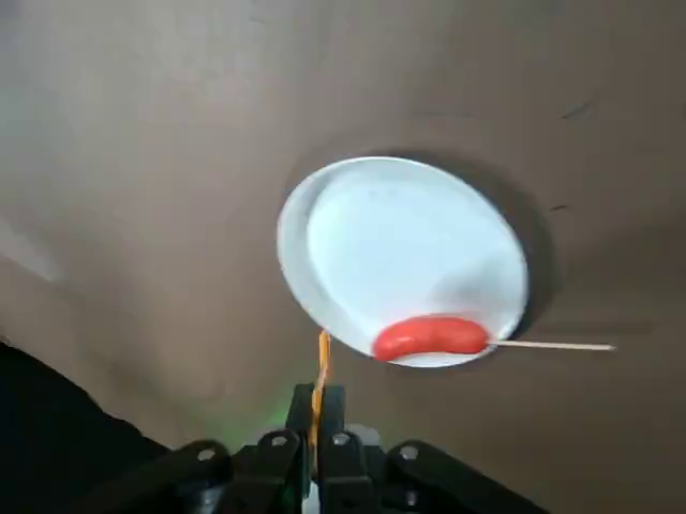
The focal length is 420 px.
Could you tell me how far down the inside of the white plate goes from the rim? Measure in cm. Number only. 1.5
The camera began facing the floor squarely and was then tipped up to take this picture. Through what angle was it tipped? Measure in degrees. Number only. 41
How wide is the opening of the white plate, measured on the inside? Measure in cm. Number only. 17.3
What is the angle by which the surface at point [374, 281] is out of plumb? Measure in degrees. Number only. 88
